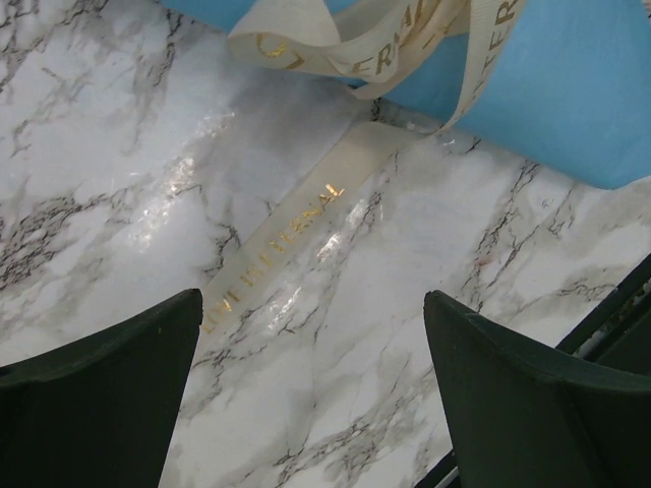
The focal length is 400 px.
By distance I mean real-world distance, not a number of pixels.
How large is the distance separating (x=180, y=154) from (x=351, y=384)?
17.3cm

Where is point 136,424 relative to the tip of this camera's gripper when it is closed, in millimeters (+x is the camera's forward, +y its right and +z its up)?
(-49, -42, -26)

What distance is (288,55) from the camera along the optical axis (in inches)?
4.91

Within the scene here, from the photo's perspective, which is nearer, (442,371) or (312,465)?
(442,371)

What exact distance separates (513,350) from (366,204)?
5.61 inches

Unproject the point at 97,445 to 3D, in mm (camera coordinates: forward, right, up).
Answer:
(83, -49, -42)

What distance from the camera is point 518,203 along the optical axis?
234 mm

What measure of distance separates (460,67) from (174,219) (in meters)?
0.153

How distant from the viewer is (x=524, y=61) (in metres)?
0.157

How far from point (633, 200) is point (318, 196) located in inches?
7.76

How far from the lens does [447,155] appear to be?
8.59 inches

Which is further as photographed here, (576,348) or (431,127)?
(576,348)

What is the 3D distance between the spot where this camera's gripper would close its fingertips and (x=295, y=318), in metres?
0.092

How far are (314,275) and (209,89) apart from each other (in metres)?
0.111

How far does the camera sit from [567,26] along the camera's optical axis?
156mm

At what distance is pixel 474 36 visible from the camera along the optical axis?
0.423ft

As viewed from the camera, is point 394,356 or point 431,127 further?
point 394,356

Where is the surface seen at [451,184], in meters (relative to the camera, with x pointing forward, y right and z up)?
(0.225, 0.069, 0.036)

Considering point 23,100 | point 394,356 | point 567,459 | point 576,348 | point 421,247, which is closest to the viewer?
point 567,459

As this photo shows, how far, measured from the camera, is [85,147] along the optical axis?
19.1cm

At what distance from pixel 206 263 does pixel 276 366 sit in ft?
0.257

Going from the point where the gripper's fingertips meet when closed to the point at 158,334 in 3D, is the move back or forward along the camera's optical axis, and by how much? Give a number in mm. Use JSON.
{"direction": "back", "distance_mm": 37}

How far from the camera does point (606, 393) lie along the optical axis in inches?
2.08

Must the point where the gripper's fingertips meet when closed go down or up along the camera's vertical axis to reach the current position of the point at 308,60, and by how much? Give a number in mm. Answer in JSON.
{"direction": "up", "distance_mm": 79}

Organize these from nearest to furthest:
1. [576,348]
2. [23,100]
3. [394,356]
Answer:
1. [23,100]
2. [394,356]
3. [576,348]

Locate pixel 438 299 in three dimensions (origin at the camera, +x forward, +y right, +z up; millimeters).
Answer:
(134, 37, -17)

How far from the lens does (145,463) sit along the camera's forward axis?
0.105 m
